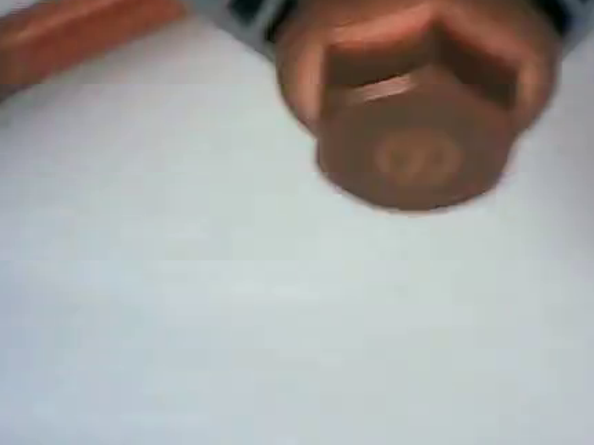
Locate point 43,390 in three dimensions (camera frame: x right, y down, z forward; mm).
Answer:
(-76, 51, 185)

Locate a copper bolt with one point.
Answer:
[414,91]

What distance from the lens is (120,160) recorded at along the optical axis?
155mm

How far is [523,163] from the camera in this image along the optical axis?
0.189 m

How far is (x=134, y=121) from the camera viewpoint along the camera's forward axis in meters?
0.150

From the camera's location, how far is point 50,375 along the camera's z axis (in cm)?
18.3

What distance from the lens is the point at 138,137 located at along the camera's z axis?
15.3 cm

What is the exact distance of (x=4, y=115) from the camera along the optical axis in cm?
14.1

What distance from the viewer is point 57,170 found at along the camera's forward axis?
0.495 feet

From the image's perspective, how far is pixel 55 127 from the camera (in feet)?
0.477

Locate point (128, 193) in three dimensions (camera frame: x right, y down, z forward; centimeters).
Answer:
(-4.4, -0.8, 16.0)
